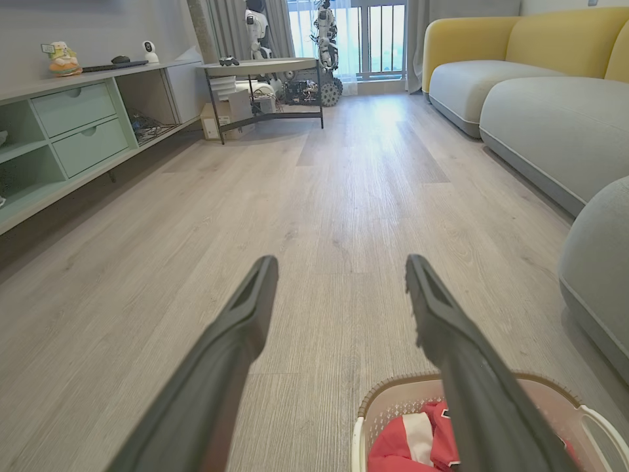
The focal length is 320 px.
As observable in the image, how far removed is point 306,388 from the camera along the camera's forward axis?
63.2 centimetres

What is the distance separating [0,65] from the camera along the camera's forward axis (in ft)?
4.44

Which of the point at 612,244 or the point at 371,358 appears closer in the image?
the point at 612,244

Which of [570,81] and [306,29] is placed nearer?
[570,81]

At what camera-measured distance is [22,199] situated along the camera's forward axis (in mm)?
1164

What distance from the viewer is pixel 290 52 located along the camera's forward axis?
3.33m

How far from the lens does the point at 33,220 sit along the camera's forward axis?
1.48m

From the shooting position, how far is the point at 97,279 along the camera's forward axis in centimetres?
104.1

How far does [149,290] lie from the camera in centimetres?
95.9

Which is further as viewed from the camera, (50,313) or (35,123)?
(35,123)

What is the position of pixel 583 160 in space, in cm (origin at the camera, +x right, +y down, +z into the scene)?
(79.7, -22.5, 84.9)

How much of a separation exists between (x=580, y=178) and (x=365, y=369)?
85.0cm

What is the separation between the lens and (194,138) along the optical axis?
2.39m

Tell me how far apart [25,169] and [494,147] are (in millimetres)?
1957

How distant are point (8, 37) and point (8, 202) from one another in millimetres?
807

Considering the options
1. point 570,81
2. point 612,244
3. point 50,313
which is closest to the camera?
point 612,244

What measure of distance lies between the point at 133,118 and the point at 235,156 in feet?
1.91

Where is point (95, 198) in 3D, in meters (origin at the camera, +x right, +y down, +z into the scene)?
(-1.043, -0.179, 1.616)

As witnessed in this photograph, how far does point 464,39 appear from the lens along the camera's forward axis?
7.946 ft

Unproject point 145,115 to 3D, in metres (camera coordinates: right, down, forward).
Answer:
(-1.000, -0.715, 1.964)

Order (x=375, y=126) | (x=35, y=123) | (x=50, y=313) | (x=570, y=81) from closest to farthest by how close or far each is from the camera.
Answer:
(x=50, y=313)
(x=35, y=123)
(x=570, y=81)
(x=375, y=126)

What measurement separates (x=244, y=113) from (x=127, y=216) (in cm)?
123.0

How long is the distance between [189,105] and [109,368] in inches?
68.28
